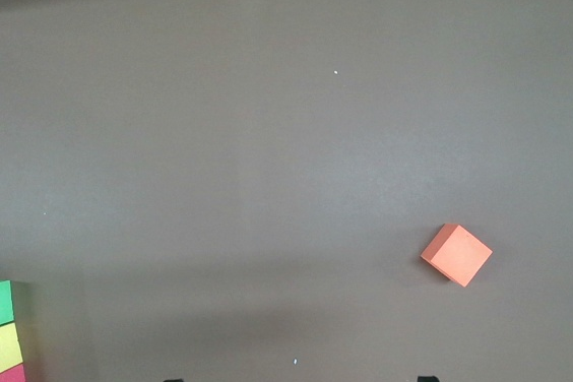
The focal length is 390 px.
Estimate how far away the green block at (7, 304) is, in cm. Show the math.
Real size ≈ 6.3 cm
Opposite edges: (7, 280), (7, 323)
Size in pixels = 323 - 280 = 43 px
Depth = focal length × real size / size in pixels = 390 × 6.3 / 43 = 57.1 cm
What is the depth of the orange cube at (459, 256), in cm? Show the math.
Real size ≈ 7.2 cm
Opposite edges: (435, 237), (478, 270)
Size in pixels = √((478 - 435)² + (270 - 237)²) = 54 px
Depth = focal length × real size / size in pixels = 390 × 7.2 / 54 = 52.0 cm
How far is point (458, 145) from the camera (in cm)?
56.9
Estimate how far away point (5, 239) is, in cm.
57.9
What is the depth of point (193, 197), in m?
0.575
